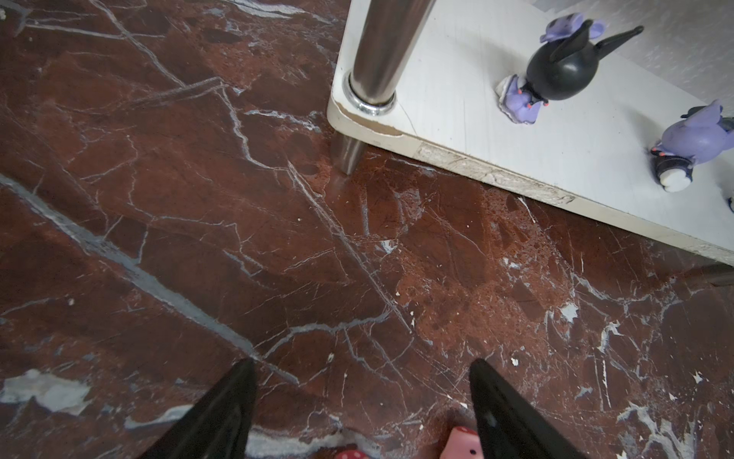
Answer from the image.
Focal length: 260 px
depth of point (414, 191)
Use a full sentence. The camera is separated from point (414, 191) by 21.3 cm.
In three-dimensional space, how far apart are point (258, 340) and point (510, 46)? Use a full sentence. Measured point to point, point (258, 340) and point (510, 46) are 27.2 cm apart.
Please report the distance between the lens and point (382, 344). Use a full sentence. In camera coordinates, point (382, 344) has a depth of 16.5 cm.
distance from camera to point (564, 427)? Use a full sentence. The range from the camera to point (564, 427) is 18.5 cm.
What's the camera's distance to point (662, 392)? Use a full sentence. Along the camera's viewing axis, point (662, 392) is 22.5 cm out.
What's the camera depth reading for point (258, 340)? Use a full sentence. The camera is separated from point (258, 340) by 14.4 cm.
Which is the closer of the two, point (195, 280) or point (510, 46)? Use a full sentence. Weighing point (195, 280) against point (510, 46) for camera distance, the nearer is point (195, 280).
